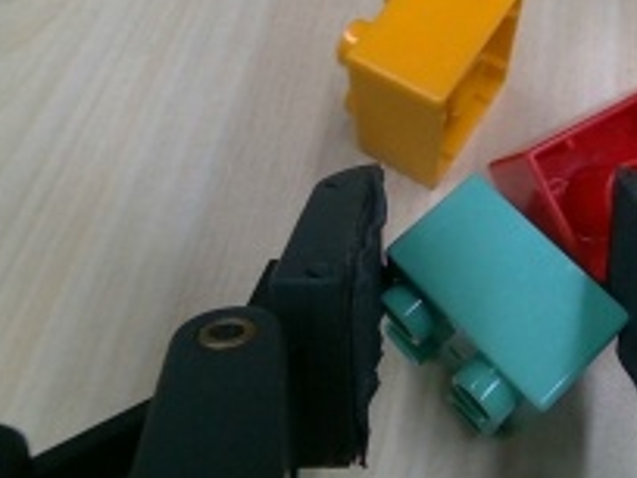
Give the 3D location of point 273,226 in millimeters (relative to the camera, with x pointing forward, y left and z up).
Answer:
(138, 8, 3)

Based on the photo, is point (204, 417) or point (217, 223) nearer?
point (204, 417)

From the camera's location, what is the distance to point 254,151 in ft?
0.478

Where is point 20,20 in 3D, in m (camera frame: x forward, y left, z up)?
(0.167, 0.068, 0.051)

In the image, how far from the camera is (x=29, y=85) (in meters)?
0.159

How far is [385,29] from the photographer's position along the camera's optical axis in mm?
116

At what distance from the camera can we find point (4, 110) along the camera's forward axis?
157 mm

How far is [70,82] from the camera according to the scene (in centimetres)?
15.8

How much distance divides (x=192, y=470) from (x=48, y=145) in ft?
0.371

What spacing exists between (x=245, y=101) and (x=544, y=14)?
0.237 ft

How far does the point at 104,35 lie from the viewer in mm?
162

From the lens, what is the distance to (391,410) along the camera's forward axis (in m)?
0.122

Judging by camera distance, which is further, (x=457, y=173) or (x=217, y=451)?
(x=457, y=173)

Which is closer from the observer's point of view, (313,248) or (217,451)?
(217,451)

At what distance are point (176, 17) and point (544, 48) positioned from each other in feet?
0.281

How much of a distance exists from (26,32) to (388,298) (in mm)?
117

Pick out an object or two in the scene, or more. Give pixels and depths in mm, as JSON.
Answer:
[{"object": "red brick", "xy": [629, 148], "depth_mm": 103}, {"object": "teal brick", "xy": [504, 298], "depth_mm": 86}, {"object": "orange brick", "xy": [435, 54], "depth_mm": 113}]

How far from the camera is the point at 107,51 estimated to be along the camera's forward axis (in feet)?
0.526
